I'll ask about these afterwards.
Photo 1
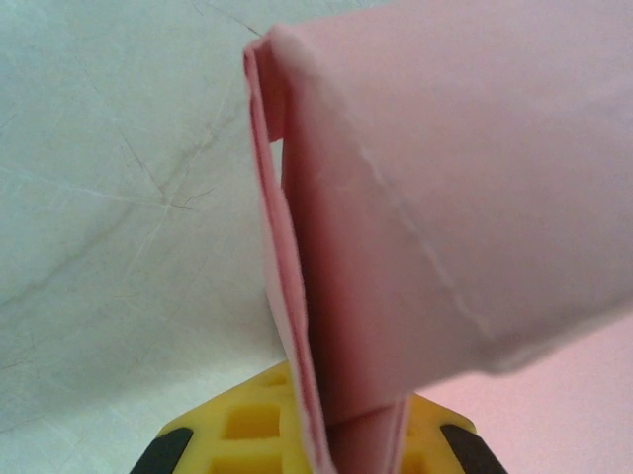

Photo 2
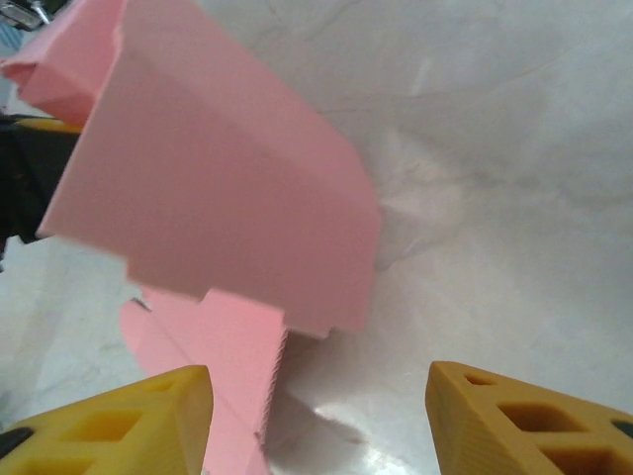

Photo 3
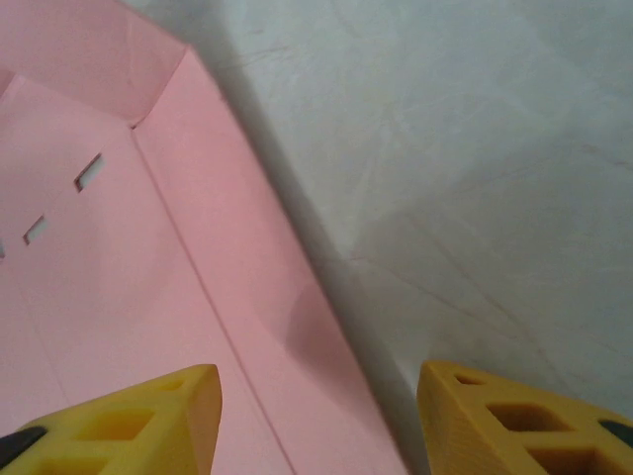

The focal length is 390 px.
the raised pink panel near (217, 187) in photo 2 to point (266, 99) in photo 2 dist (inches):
1.6
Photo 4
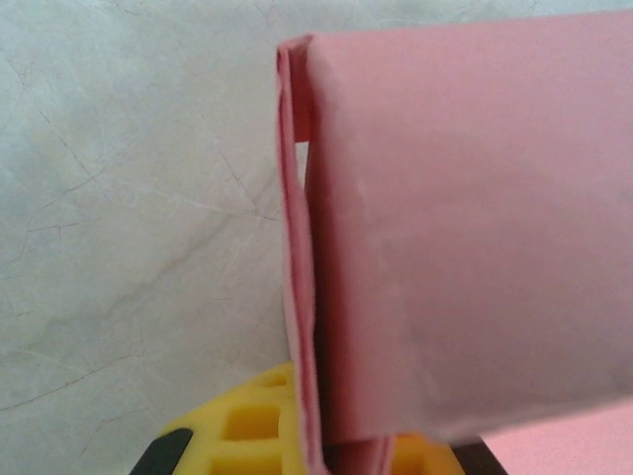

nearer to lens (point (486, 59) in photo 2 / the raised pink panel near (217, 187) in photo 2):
raised pink panel near (217, 187) in photo 2
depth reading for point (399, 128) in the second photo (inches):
7.3
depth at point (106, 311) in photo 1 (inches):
4.5
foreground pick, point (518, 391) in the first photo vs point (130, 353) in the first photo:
point (130, 353) in the first photo
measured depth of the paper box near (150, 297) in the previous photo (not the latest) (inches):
5.4
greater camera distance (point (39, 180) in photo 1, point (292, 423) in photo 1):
point (39, 180) in photo 1
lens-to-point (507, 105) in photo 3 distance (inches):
3.2
